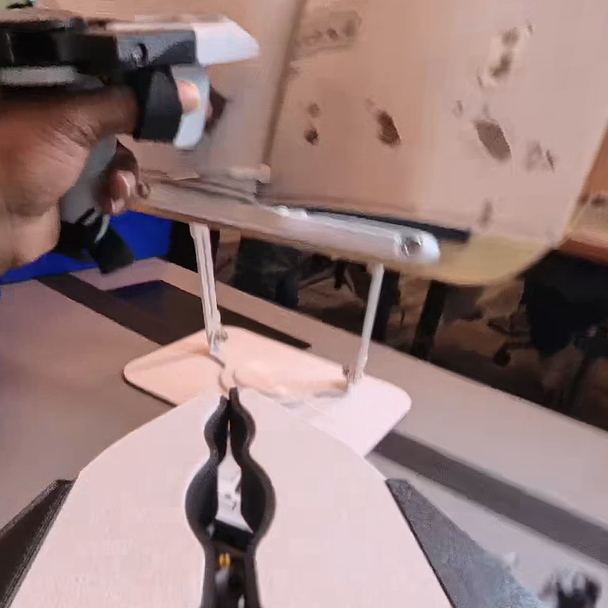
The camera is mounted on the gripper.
The range from the camera to the booklet at (455, 70) is 0.308 meters.
The surface at (236, 120) lies at roughly 0.370 meters from the camera.
The surface at (265, 489) appears at a camera distance of 0.089 meters.
The surface at (282, 529) appears at a camera distance of 0.079 meters.
In terms of distance to the camera, between the surface at (392, 407) and the surface at (352, 161) the larger belongs to the surface at (392, 407).
From the lens, the surface at (317, 274) is about 2.869 meters away.
